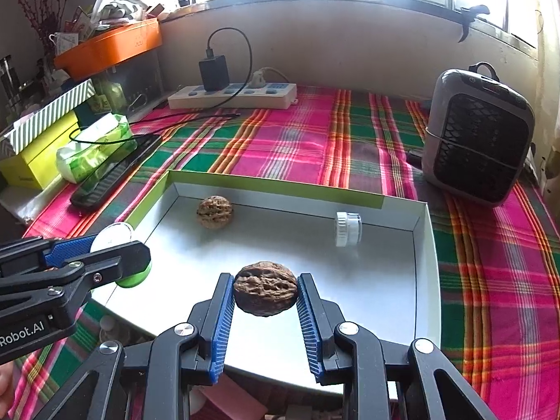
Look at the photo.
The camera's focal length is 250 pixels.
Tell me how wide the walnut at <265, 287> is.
3 centimeters.
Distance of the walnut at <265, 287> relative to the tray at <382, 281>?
11 centimeters.
